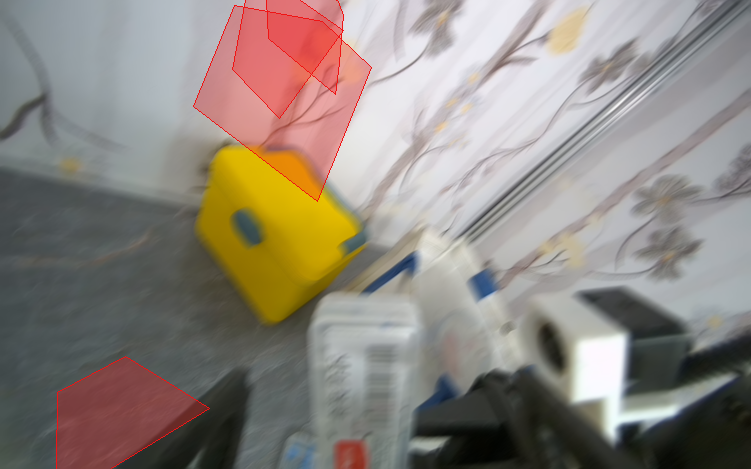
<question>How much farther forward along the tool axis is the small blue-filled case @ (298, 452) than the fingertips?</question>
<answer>Roughly 110 mm.</answer>
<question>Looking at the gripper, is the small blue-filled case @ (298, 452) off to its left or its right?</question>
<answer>Left.</answer>
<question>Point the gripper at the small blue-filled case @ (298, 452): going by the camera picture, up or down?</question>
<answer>Down.</answer>
